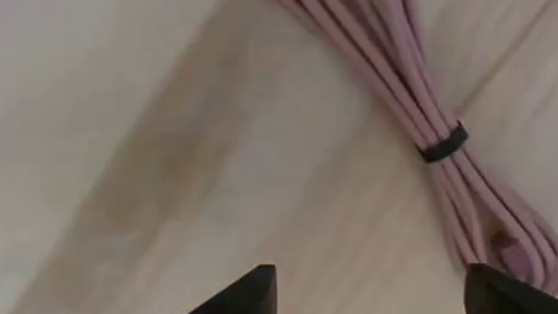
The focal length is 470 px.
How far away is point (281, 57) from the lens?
0.12 meters

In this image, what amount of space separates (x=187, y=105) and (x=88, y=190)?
0.108 ft

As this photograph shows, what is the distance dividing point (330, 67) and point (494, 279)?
66 mm

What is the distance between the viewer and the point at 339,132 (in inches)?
5.14

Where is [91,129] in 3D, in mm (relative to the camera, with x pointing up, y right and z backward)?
(6, -45, -119)

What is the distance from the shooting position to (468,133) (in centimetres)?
13.7

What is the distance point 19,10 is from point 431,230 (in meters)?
0.12

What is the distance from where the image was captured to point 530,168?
0.476 feet

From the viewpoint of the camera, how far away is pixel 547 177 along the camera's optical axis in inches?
5.80

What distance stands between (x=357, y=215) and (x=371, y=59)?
4.5cm

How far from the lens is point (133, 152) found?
12.3 centimetres

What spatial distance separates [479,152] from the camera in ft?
0.46

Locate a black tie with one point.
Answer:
(441, 146)

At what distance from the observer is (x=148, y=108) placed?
12.0 cm

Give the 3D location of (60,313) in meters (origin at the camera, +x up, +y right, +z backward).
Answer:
(-0.042, -0.059, -0.130)

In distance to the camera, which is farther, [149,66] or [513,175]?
[513,175]
